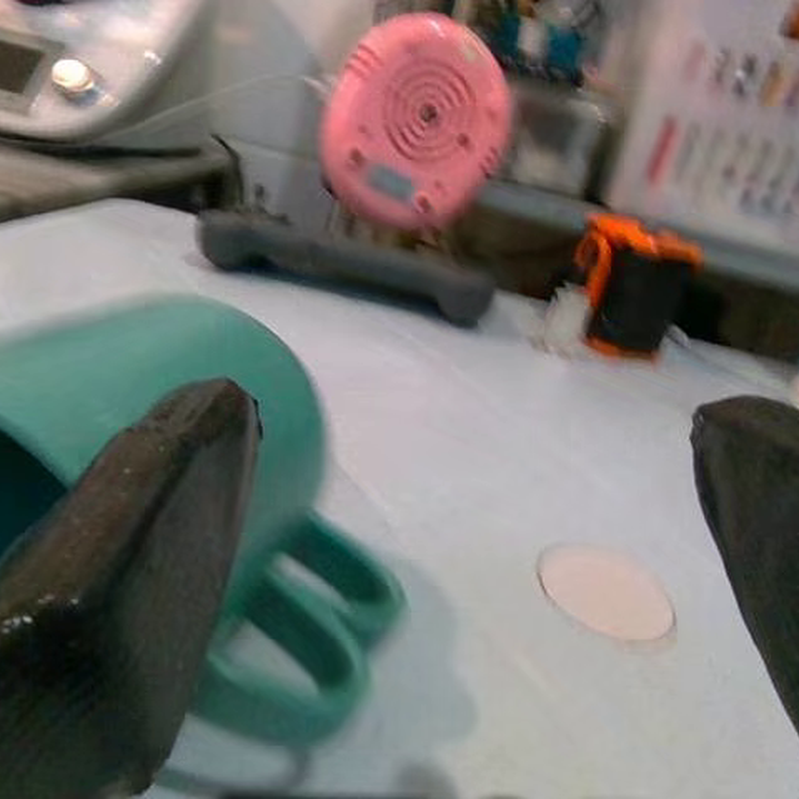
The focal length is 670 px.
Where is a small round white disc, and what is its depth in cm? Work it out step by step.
Location: (608, 593)
Edges: (538, 564), (674, 619)
Size in pixels = sqrt((674 - 538)^2 + (619 - 564)^2) = 147 px
True size: about 4.9 cm
Depth = focal length * true size / size in pixels = 670 * 4.9 / 147 = 22.3 cm
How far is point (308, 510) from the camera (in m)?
0.161
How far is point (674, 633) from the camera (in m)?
0.222
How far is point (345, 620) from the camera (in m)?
0.163
